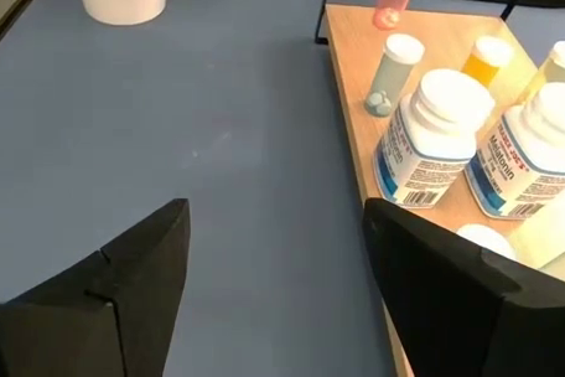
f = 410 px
Could you work out how far sideways the hand has to go to line up with the yellow bottle at (492,52)?
1: left 0.162 m 2: right 0.162 m
2
how much distance between gripper fingers and the white cap at (404,48)
1: 0.150 m 2: 0.305 m 3: 0.214 m 4: 0.435 m
3
How far ahead of the fingertips, along the gripper's axis, is the small bottle at (426,146)?
1: 0.070 m 2: 0.042 m 3: 0.115 m
3
Would you say the white-capped medicine bottle at (530,160) is left or right of the gripper?
1: right 2: left
1
How far must I translate sideways so my jaws align with the small bottle at (426,146)?
1: left 0.088 m 2: right 0.088 m
2
How deep is the white-capped medicine bottle at (530,160) relative to the fingertips, in the gripper's pointing direction?
1: 0.076 m 2: 0.117 m
2
